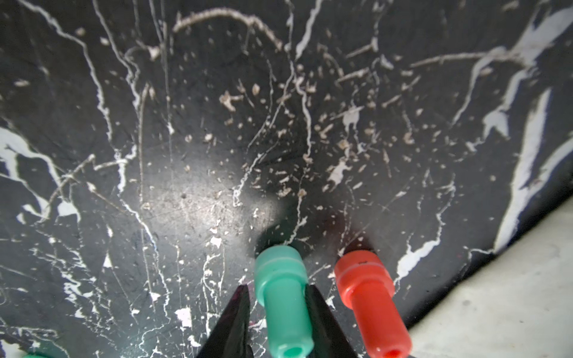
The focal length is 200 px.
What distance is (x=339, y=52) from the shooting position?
67mm

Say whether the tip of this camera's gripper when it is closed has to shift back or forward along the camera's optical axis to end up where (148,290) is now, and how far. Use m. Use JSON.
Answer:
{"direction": "forward", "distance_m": 0.023}

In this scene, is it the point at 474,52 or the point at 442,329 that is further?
the point at 442,329

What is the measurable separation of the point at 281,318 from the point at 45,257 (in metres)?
0.127

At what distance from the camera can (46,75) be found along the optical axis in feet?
0.224

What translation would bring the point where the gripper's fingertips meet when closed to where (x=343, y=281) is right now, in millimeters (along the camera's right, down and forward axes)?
(32, -5, 4)

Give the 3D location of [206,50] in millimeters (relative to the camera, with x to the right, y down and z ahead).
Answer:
(-24, -40, 66)

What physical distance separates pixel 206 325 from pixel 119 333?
0.061 metres

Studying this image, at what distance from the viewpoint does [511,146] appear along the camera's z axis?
0.083 metres

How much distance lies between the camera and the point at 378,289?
0.091m

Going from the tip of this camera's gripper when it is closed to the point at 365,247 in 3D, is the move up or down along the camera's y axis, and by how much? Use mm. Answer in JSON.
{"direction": "up", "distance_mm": 18}

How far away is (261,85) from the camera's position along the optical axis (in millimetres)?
71

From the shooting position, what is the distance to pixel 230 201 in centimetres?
9.2

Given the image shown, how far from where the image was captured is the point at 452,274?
0.381 feet

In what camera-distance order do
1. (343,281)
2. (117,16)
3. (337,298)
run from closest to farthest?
1. (117,16)
2. (343,281)
3. (337,298)

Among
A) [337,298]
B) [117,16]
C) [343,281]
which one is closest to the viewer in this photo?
[117,16]

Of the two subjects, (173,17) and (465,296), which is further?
(465,296)

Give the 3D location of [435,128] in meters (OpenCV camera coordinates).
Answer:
(0.062, -0.019, 0.079)

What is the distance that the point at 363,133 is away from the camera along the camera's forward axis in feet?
0.260

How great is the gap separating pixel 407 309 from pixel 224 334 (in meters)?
0.125

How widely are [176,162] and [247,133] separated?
3.2cm

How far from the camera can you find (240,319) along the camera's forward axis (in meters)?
0.074

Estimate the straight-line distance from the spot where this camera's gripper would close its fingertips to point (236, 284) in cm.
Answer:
3.3

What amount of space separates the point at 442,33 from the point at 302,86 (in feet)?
0.155

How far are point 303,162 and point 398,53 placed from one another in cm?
4.8

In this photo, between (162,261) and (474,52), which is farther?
(162,261)

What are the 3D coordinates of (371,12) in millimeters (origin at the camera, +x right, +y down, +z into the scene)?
(29, -49, 62)
